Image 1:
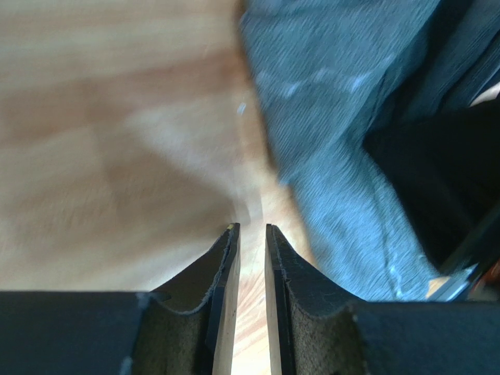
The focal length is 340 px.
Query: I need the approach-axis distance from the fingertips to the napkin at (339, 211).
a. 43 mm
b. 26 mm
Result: b
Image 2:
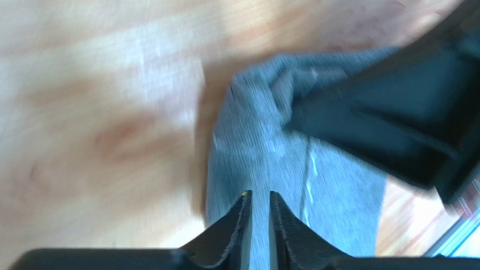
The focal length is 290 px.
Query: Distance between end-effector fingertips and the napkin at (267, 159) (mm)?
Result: 21 mm
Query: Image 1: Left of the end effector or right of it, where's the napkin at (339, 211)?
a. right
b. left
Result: a
